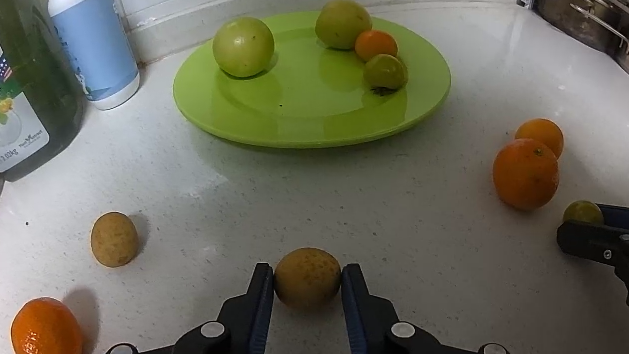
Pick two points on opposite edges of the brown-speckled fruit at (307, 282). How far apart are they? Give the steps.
Actual size ≈ 2.5 cm
Opposite edges: (307, 247), (307, 312)
Apparent size = 312 - 247 = 65 px
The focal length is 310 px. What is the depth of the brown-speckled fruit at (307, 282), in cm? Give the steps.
Distance from the camera = focal length * actual size / apparent size = 310 * 2.5 / 65 = 11.9 cm
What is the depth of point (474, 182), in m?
0.165
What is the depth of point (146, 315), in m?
0.126
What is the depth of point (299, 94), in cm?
21.9
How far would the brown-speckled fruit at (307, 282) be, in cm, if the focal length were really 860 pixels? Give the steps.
Distance from the camera = focal length * actual size / apparent size = 860 * 2.5 / 65 = 33.1 cm
